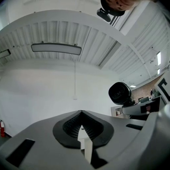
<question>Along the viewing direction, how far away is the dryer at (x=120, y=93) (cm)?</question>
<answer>Around 13.9 centimeters</answer>
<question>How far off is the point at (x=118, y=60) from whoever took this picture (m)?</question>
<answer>Around 1.671 meters</answer>
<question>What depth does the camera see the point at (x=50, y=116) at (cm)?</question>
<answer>Around 76.8 centimeters</answer>
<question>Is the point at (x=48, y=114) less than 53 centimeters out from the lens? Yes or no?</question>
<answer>No</answer>
